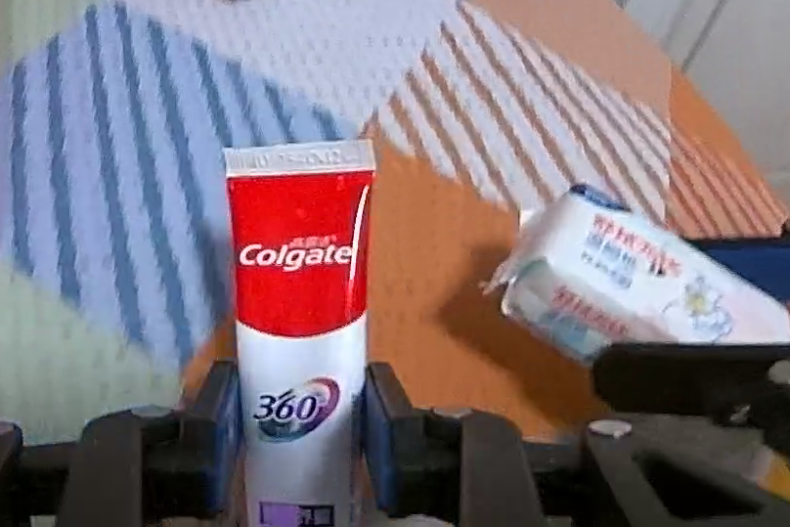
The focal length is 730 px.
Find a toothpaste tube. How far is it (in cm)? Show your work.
Pixel: (295, 199)
Edges: (239, 366), (365, 358)
Span in the image = √((365 - 239)² + (366 - 358)²) = 126 px
True span ≈ 2.6 cm
Depth = focal length · true span / span in the image = 730 · 2.6 / 126 = 15.1 cm
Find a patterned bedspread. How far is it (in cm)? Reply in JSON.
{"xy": [496, 80], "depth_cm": 30.7}
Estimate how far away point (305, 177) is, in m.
0.147
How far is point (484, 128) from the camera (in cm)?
28.4
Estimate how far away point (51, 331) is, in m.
0.184
